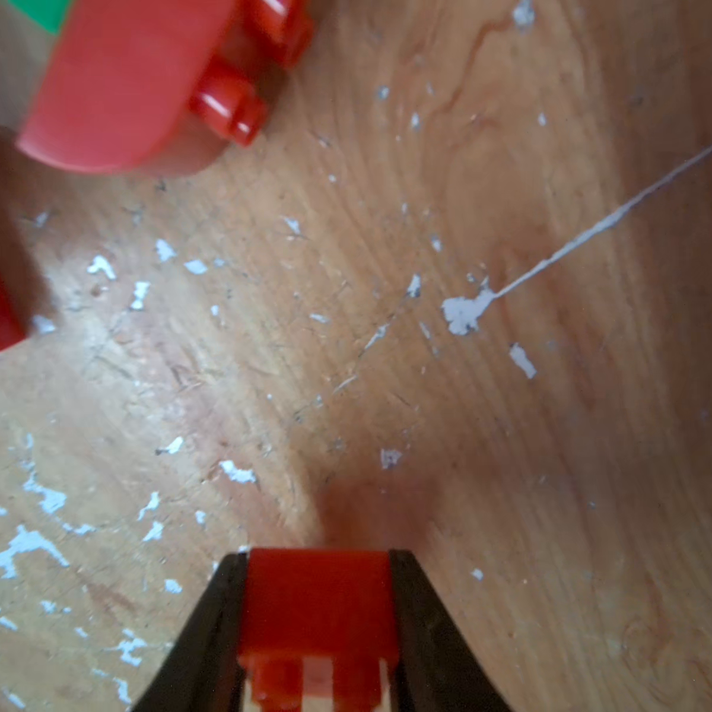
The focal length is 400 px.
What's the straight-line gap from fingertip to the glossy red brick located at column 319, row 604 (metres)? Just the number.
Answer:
0.018
